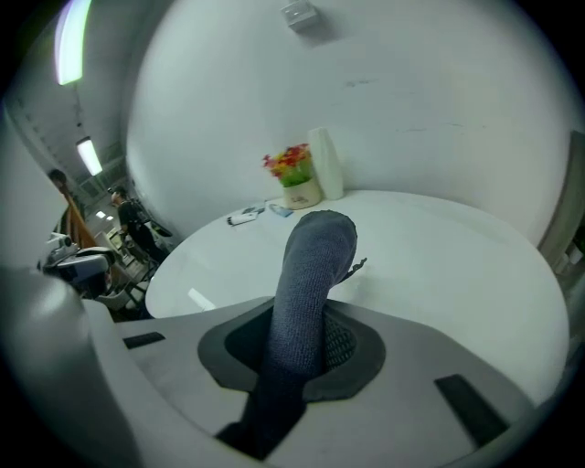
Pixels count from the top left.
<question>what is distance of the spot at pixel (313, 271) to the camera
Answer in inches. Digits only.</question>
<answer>3.5</answer>
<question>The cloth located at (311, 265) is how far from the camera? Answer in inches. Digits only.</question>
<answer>3.6</answer>
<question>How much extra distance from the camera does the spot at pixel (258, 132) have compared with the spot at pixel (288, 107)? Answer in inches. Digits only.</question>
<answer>3.7</answer>
